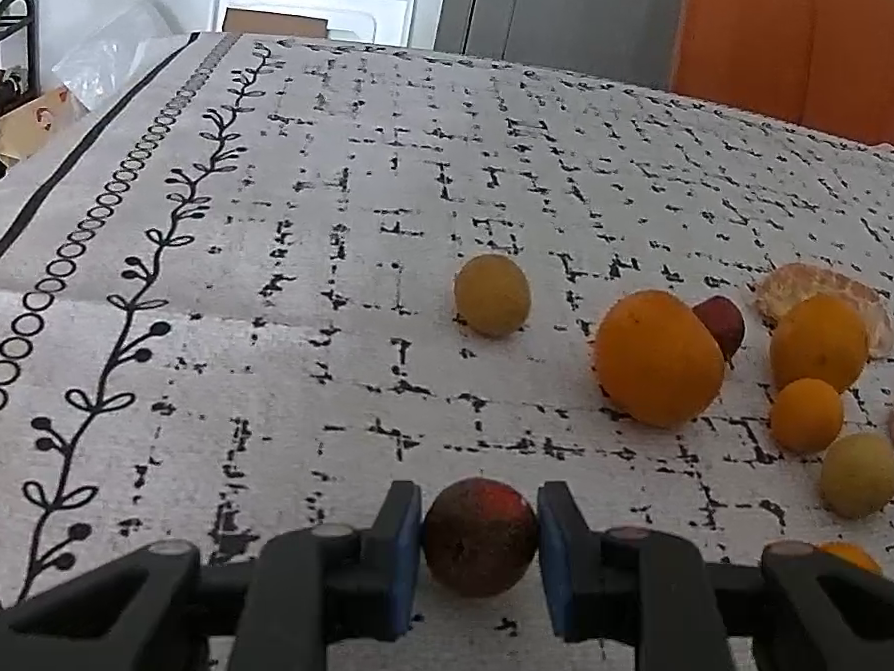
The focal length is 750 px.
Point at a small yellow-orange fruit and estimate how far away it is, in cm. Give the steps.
Location: (654, 356)
Endpoints: (608, 311), (705, 408)
Apparent size = √((705 - 608)² + (408 - 311)²) = 137 px
Real size ≈ 4.2 cm
Depth = focal length · real size / apparent size = 750 · 4.2 / 137 = 23.0 cm
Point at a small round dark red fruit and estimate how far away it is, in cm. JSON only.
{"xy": [477, 541], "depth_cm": 13.9}
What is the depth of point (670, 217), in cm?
35.0
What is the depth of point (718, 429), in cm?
23.5
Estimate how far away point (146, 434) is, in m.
0.182
